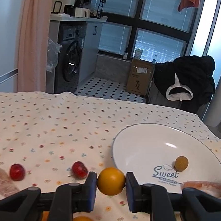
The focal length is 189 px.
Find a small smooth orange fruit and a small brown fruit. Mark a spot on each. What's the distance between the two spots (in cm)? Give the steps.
Small smooth orange fruit: at (111, 180), depth ≈ 13.7 cm
Small brown fruit: at (181, 162), depth ≈ 32.0 cm
Gap across the image ≈ 12.5 cm
Depth gap = 32.0 - 13.7 = 18.3 cm
Straight-line distance = √(gap across the image² + depth gap²) = √(12.5² + 18.3²) = 22.2 cm
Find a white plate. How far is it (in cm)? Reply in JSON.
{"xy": [139, 142], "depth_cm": 35.1}
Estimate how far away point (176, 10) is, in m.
2.176
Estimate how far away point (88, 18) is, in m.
1.770
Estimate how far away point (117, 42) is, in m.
2.643
